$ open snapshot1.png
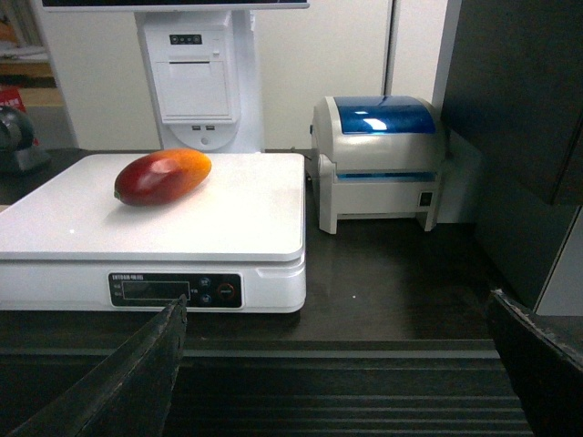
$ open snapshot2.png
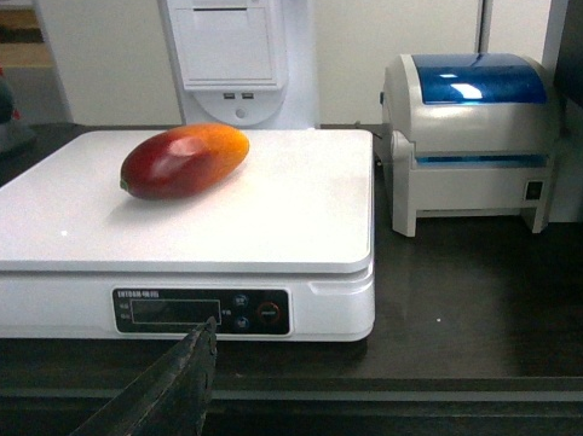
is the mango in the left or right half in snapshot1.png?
left
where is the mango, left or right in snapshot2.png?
left
